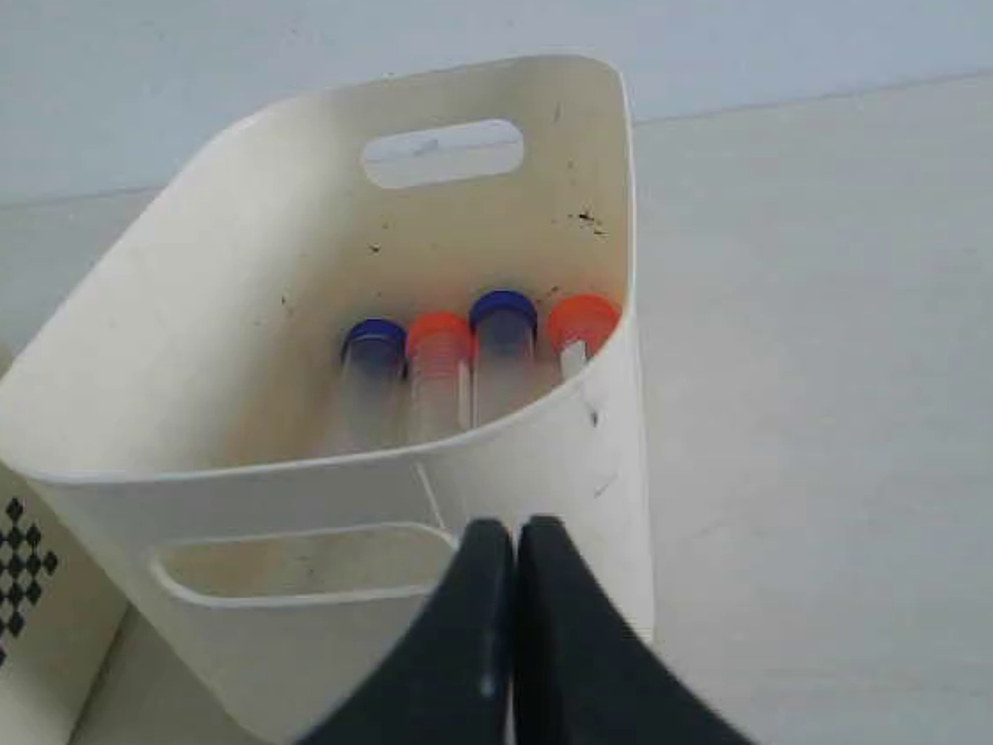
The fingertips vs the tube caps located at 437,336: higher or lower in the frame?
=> lower
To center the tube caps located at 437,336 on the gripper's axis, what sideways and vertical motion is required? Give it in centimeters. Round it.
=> left by 4 cm and down by 7 cm
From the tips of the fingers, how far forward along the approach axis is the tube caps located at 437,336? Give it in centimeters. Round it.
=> 31 cm
